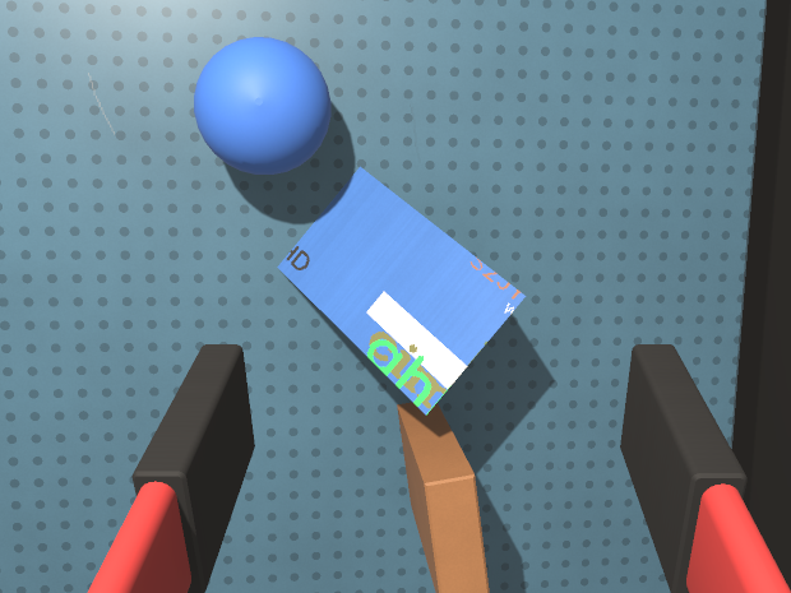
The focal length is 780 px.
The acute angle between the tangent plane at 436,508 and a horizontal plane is 1 deg.
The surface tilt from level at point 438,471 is 90 deg.
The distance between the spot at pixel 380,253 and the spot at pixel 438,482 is 0.093 meters.
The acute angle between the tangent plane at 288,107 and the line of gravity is 66 deg.
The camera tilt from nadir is 11 deg.
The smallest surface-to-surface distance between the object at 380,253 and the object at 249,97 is 0.024 meters.
